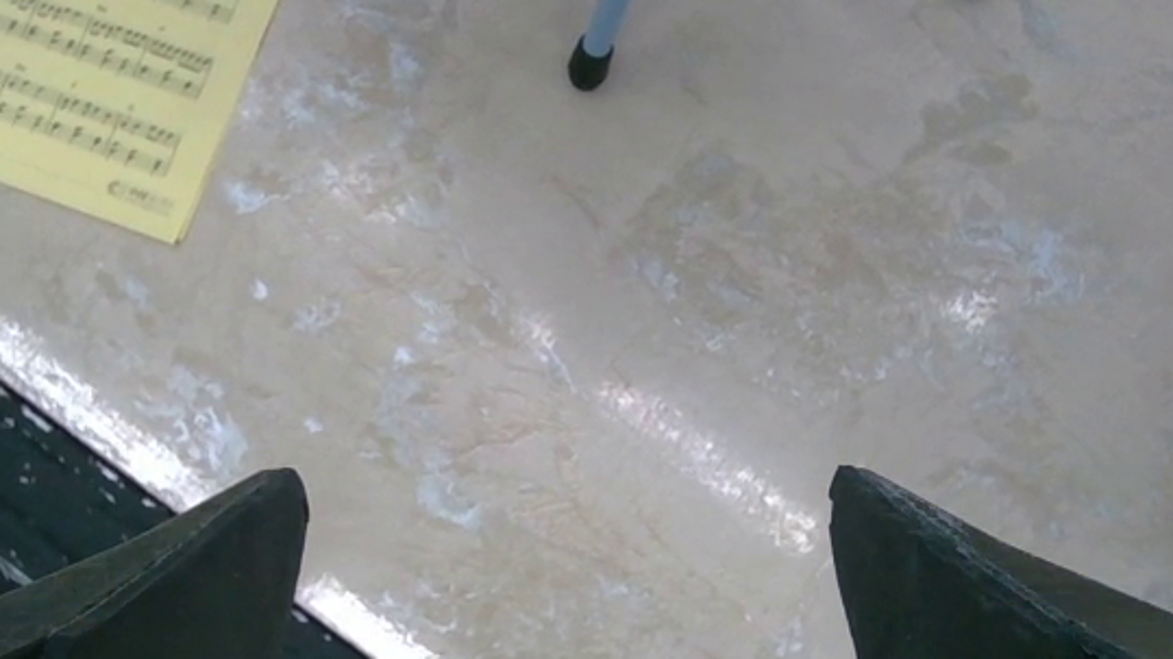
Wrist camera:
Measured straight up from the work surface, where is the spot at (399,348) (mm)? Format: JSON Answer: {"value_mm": 0}
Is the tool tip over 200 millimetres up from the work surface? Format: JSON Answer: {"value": true}
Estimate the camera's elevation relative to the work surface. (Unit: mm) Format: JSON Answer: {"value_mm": 452}
